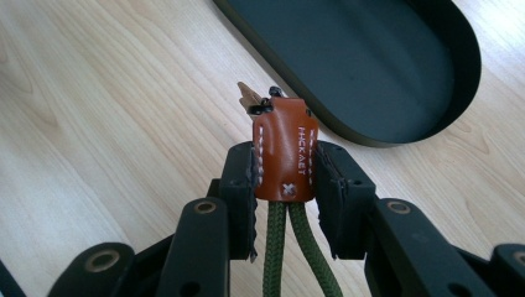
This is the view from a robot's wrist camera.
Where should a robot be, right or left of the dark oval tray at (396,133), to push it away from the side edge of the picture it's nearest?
right
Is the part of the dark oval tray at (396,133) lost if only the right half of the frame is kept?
no
